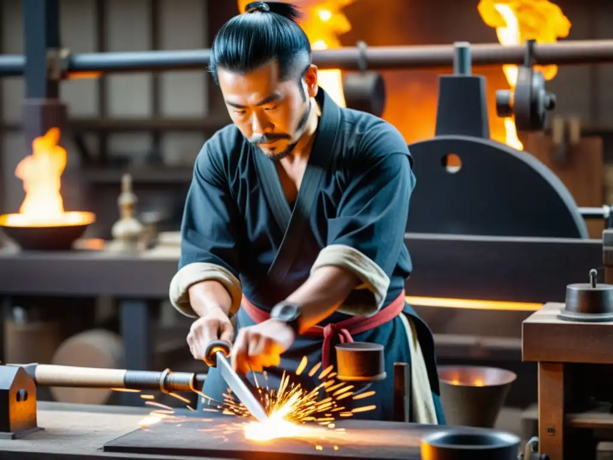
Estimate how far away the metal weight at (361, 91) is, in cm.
401.2
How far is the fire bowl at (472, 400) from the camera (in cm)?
269.9
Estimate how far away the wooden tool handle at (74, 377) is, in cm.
226.2
